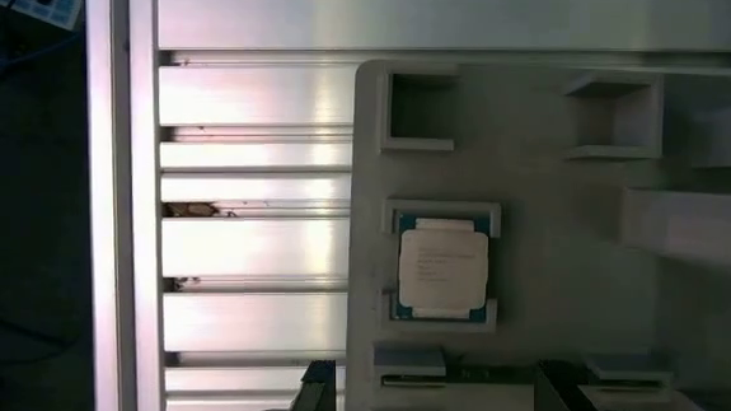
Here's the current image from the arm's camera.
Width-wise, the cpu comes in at 0.043 meters.
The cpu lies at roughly 0.245 meters from the camera.
